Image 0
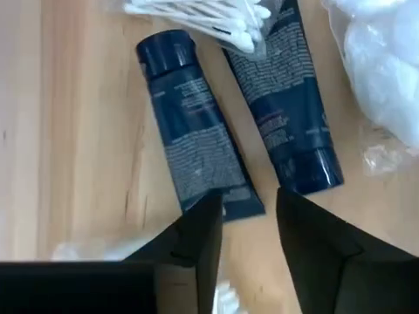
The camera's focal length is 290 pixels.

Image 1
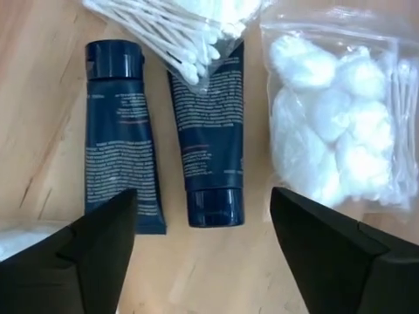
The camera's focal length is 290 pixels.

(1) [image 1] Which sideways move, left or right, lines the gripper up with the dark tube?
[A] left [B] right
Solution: [A]
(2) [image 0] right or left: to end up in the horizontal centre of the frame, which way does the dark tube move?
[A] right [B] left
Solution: [B]
